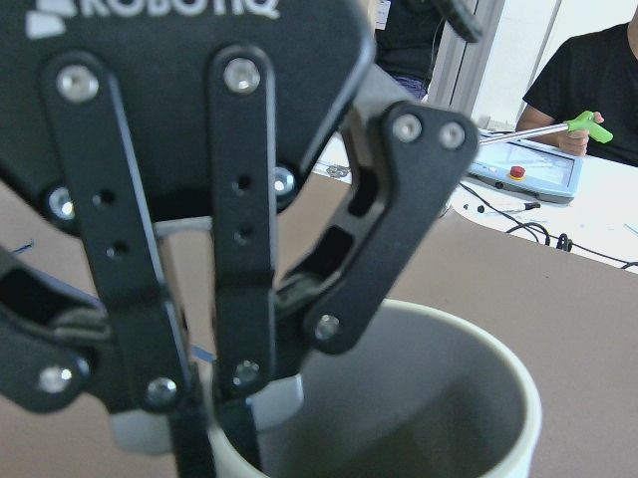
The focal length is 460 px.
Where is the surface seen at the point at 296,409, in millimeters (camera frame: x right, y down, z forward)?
(-6, 45, 121)

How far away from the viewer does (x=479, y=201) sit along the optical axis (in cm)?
94.5

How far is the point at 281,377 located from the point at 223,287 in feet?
0.112

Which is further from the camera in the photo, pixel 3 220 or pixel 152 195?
pixel 3 220

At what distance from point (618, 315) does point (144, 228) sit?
2.034 feet

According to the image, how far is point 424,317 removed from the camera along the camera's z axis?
0.511ft

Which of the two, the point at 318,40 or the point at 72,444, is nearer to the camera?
the point at 318,40

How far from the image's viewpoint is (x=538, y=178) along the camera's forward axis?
1008 millimetres

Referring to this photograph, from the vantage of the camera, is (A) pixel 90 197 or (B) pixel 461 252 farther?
(B) pixel 461 252

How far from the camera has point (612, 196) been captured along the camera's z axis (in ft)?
3.368

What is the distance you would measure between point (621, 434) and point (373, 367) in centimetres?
38.9

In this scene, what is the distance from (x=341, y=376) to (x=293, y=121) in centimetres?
10.5

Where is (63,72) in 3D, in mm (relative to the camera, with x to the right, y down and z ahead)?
(-40, -26, 72)

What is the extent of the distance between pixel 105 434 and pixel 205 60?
38.5 centimetres

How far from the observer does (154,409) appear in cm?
9.7

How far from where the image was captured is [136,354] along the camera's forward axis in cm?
9.2

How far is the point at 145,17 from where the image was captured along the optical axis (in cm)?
7.6

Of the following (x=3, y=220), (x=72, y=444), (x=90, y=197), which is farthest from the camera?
(x=3, y=220)

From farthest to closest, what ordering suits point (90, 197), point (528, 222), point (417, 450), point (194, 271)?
1. point (528, 222)
2. point (194, 271)
3. point (417, 450)
4. point (90, 197)

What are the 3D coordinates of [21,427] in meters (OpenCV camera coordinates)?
(-0.243, 0.155, 0.373)

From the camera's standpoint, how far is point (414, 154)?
0.104 metres

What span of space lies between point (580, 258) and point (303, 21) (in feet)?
2.199

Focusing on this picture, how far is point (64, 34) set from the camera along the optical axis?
73mm
